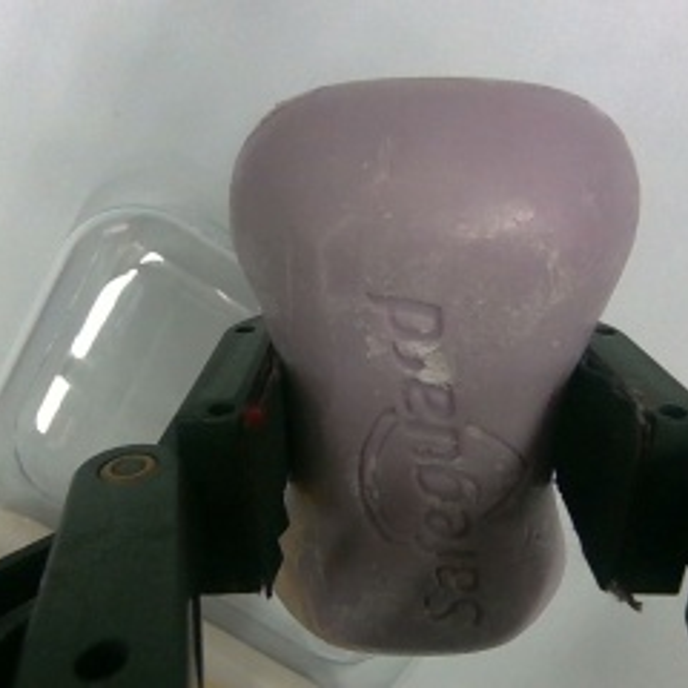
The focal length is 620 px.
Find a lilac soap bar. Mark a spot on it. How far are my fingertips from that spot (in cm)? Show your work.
Where the fingertips would meet: at (414, 385), depth ≈ 11.4 cm
Lilac soap bar: at (434, 193), depth ≈ 7.2 cm
Ahead = object depth - fingertip depth = 7.2 - 11.4 = -4.2 cm
Right of the fingertips ≈ -0.1 cm
Down from the fingertips ≈ -2.5 cm
Distance = √(ahead² + right² + down²) = √((-4.2)² + (-0.1)² + (-2.5)²) = 4.9 cm
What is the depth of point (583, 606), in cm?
18.2
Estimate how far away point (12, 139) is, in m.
0.165
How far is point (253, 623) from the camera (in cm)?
18.5
